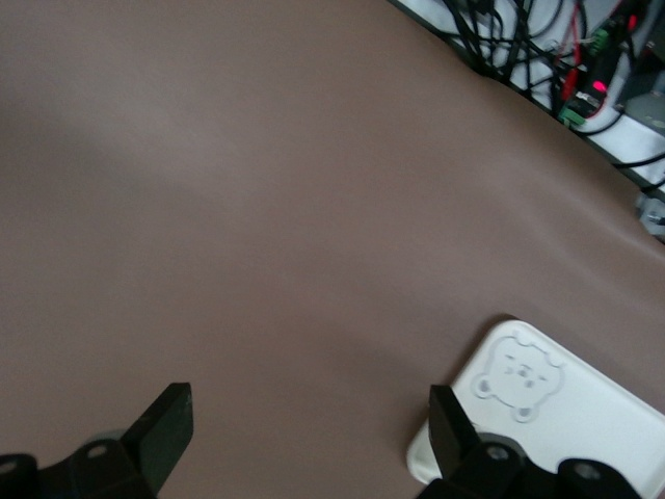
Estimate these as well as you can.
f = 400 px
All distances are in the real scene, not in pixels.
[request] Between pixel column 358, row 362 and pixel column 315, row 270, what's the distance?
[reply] 115 mm
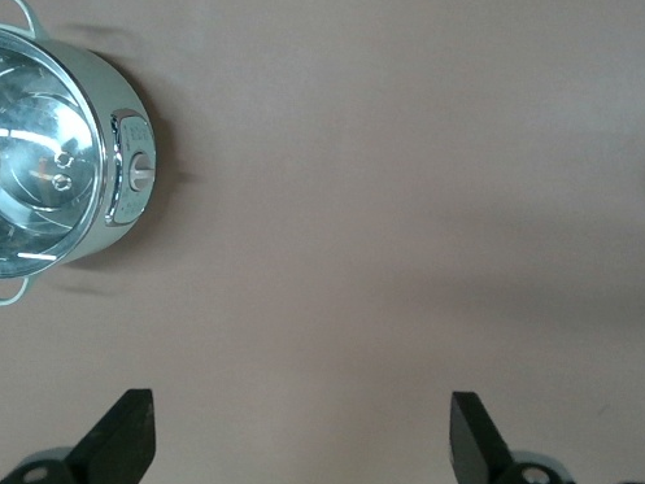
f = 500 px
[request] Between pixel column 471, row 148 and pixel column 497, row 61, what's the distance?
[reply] 100 mm
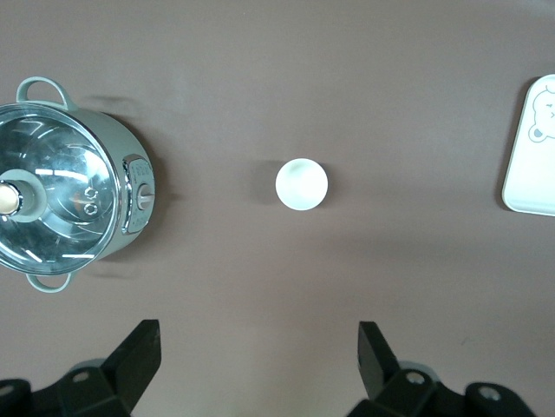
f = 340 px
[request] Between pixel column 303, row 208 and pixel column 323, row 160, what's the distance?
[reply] 104 mm
